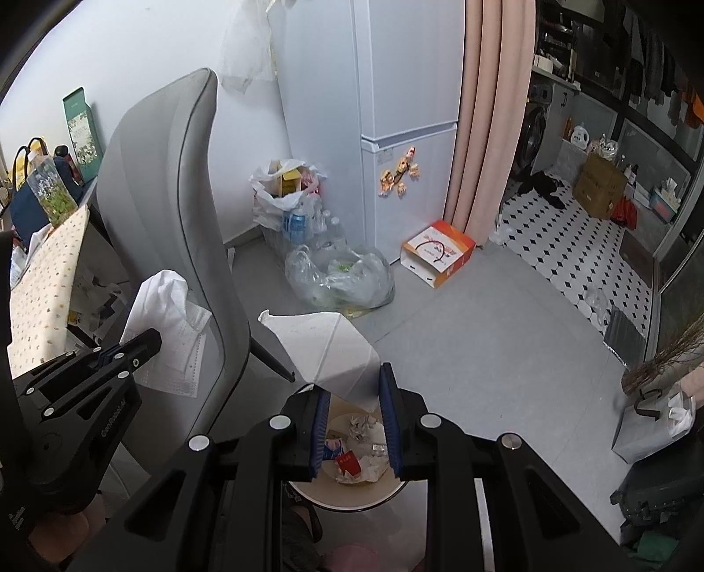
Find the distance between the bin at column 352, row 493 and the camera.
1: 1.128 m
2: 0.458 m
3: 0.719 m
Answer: 2
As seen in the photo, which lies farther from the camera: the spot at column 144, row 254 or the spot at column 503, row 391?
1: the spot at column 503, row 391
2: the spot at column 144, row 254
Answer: 1
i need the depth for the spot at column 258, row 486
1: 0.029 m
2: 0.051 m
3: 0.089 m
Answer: 2
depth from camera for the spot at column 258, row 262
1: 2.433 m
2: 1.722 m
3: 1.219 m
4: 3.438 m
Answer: 3
